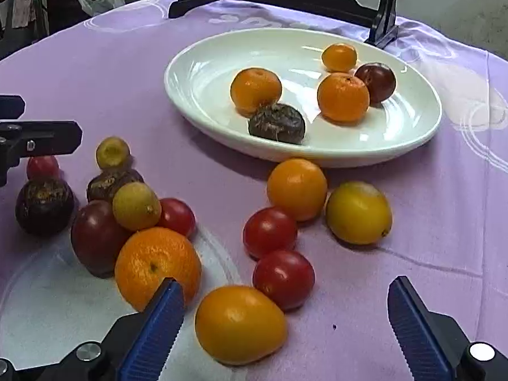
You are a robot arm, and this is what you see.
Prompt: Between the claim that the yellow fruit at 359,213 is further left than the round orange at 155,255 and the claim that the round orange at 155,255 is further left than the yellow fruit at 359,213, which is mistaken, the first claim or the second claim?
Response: The first claim.

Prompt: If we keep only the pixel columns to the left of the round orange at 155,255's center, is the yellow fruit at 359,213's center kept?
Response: No.

